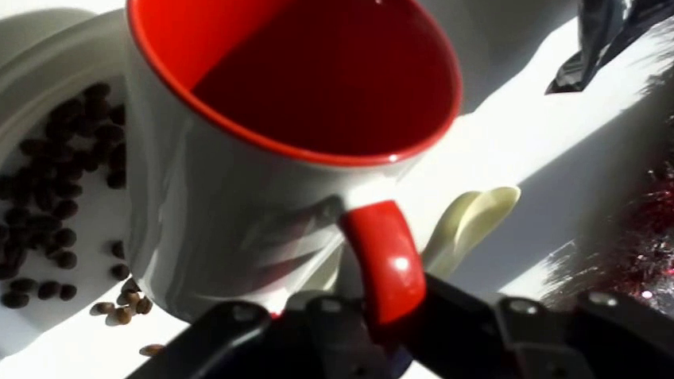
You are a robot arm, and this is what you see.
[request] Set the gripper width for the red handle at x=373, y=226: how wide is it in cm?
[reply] Around 1.4 centimeters
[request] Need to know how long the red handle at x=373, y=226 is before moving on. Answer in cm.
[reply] Around 2.6 centimeters
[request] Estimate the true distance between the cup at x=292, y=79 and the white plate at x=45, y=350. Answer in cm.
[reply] Around 20.6 centimeters
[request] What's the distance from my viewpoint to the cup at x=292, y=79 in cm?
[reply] Around 17.9 centimeters
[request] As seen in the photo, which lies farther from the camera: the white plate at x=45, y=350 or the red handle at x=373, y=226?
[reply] The white plate
